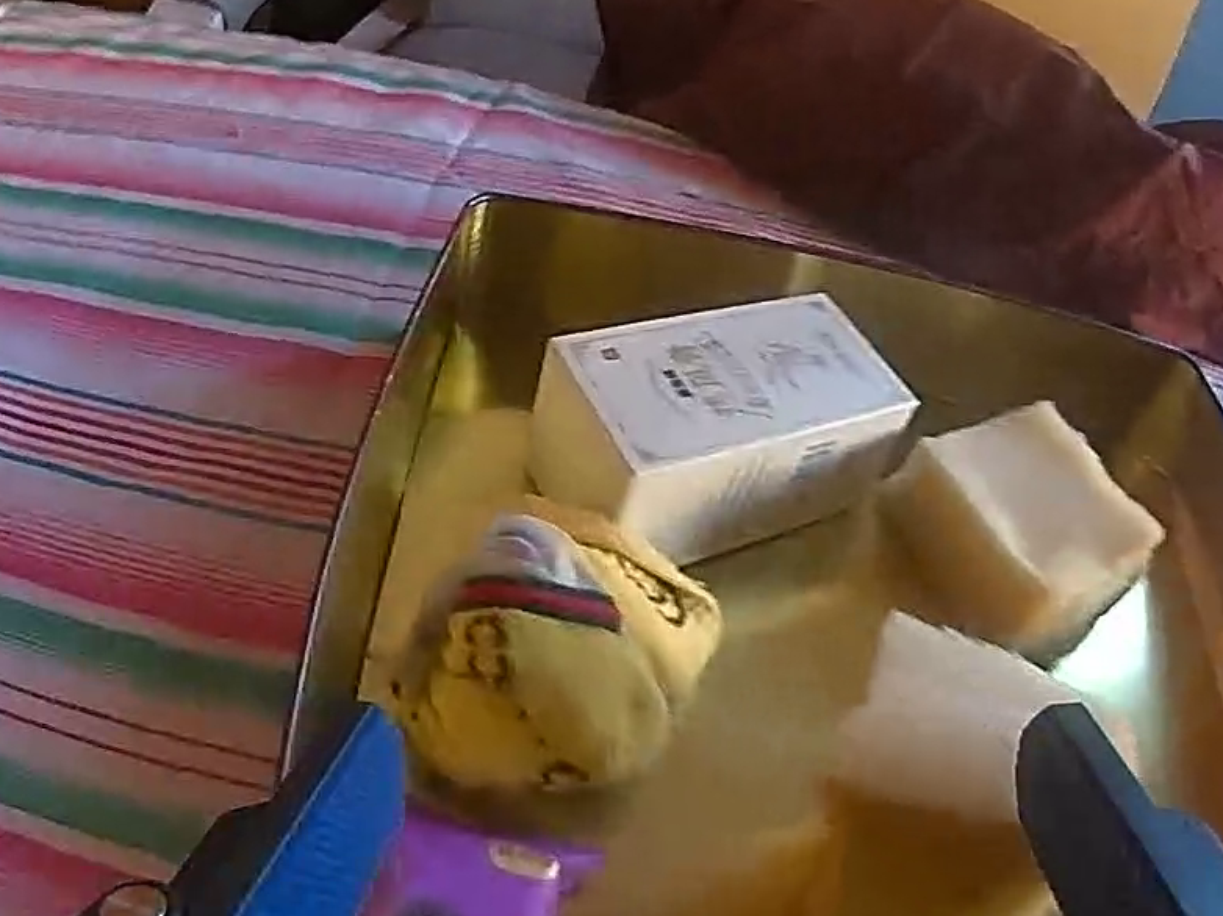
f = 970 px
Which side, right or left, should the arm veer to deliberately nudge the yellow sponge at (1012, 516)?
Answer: Right.
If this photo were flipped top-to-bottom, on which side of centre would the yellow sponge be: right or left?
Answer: Right.
